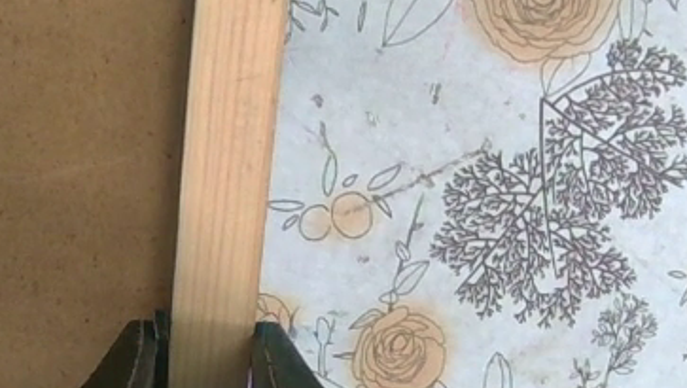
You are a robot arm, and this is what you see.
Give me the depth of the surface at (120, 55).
137 millimetres

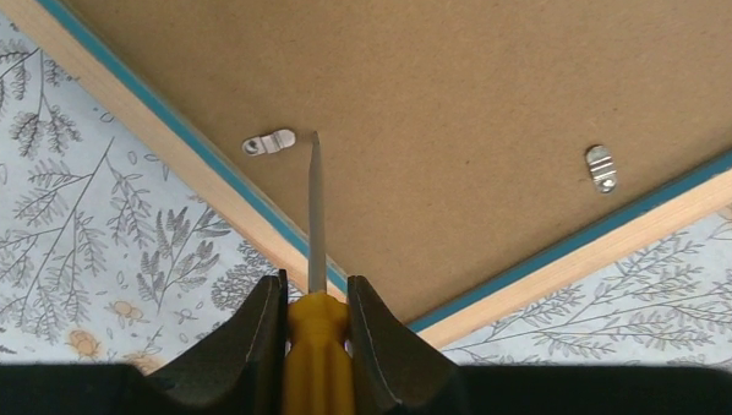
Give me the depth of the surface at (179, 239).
255 millimetres

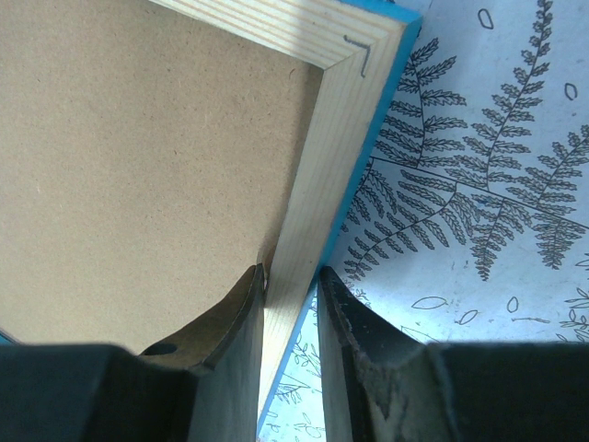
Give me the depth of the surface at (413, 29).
95 millimetres

